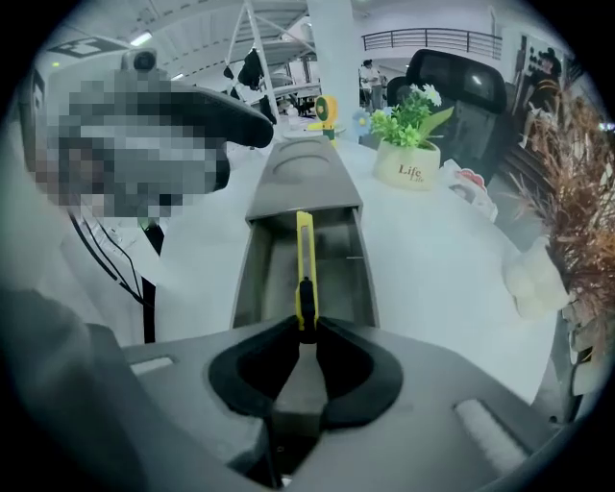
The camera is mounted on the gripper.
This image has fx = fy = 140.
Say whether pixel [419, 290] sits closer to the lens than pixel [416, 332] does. no
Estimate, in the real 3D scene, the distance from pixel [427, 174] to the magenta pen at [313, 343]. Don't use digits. no magenta pen visible
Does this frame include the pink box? no
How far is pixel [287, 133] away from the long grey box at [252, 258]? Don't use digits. one hundred twenty-five centimetres
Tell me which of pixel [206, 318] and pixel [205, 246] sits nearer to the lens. pixel [206, 318]
